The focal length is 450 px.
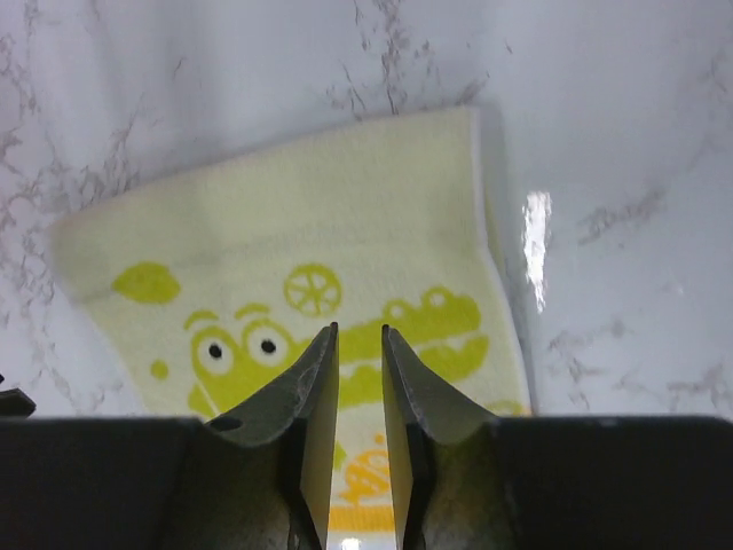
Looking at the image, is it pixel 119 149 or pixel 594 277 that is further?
pixel 119 149

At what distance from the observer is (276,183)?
0.23 meters

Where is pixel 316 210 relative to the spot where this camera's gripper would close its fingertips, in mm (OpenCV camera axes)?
(-22, -54, 77)

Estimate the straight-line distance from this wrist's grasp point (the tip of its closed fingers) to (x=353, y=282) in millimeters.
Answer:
87

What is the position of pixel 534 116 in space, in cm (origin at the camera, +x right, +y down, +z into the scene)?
(7.5, -7.1, 19.7)

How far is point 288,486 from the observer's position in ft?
0.17

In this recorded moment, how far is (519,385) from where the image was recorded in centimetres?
23.5

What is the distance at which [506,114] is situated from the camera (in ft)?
0.65

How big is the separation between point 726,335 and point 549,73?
0.14m

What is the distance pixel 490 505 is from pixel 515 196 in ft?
0.64

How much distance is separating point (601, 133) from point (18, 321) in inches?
14.85

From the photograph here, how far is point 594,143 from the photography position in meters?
0.19

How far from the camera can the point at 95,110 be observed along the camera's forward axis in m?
0.25

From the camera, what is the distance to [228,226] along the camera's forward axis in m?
0.24

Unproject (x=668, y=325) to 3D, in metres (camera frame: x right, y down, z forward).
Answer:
(0.143, 0.024, 0.209)

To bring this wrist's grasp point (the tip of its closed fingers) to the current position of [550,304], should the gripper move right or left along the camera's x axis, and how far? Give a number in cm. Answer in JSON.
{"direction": "right", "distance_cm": 9.3}

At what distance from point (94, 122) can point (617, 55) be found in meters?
0.27

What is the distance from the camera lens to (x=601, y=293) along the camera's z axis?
0.21 m

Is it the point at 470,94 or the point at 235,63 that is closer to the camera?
the point at 470,94

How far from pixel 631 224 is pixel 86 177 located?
29.4 centimetres

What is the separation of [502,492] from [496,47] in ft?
0.67

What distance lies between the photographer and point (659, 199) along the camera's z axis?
0.20m

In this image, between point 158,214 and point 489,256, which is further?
point 158,214

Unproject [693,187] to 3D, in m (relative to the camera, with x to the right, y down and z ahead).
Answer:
(0.141, -0.038, 0.190)

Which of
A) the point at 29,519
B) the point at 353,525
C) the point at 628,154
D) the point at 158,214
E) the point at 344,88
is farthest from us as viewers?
the point at 353,525

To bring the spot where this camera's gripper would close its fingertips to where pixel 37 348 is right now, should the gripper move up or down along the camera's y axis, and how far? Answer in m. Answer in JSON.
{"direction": "down", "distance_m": 0.031}

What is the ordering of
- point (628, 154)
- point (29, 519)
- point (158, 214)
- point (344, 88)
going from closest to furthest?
point (29, 519) → point (628, 154) → point (344, 88) → point (158, 214)
